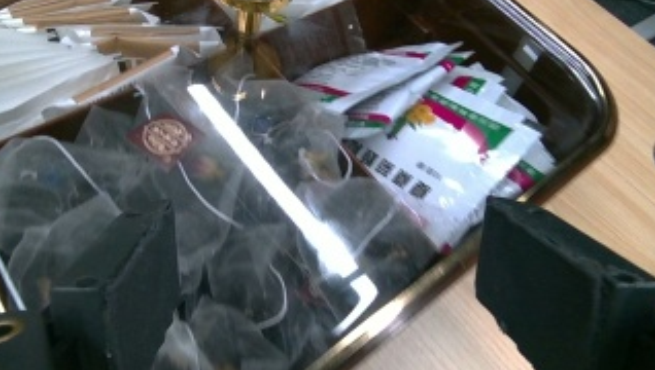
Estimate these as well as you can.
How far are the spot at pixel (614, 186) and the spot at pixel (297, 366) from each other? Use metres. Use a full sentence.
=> A string stretched from the spot at pixel (614, 186) to the spot at pixel (297, 366) would measure 0.233 m.
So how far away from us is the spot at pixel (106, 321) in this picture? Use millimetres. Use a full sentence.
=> Along the camera's viewing axis, the spot at pixel (106, 321) is 61 mm out.
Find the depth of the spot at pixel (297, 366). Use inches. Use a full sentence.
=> The depth of the spot at pixel (297, 366) is 5.0 in.
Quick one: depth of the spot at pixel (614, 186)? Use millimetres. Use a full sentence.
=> The distance between the lens and the spot at pixel (614, 186) is 274 mm.
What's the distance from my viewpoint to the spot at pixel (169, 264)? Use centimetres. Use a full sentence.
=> The spot at pixel (169, 264) appears at a camera distance of 8.8 cm.
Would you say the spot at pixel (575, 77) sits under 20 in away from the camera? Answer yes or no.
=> Yes.
